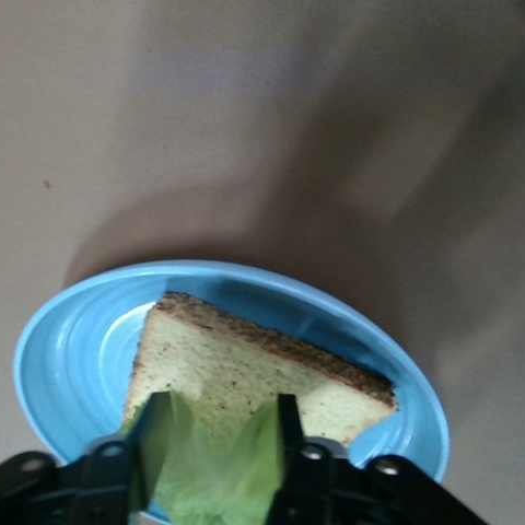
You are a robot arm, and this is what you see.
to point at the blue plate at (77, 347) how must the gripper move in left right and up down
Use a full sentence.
In the wrist camera view, aligning the jaws with the blue plate takes a move of 2.8 in to the left and 0.7 in up.
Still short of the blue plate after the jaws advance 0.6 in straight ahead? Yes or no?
Yes.
